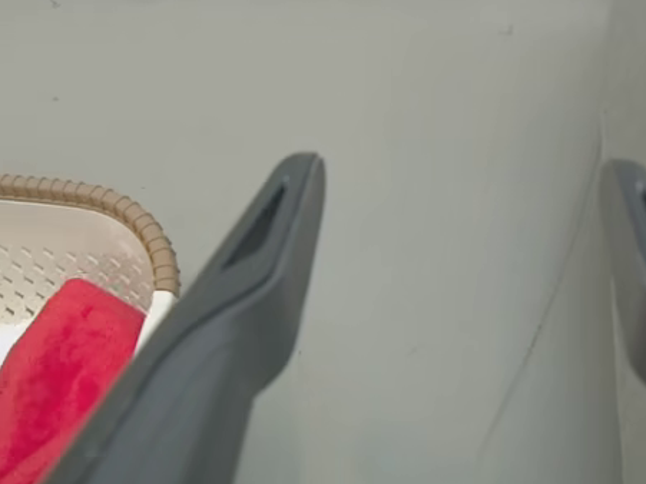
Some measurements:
### Depth estimate for the point at (2, 92), please. In centimeters, please. Roughly is fine.
Roughly 63cm.

### Is the gap between the camera and the point at (350, 461) smaller than 20cm?
No.

### Please report the distance between the lens and the point at (242, 248). In centimeters, please. Roughly is fine.
Roughly 9cm.

### What distance is the point at (360, 181) from the camera at? In centimeters, please. Roughly is fine.
Roughly 53cm.

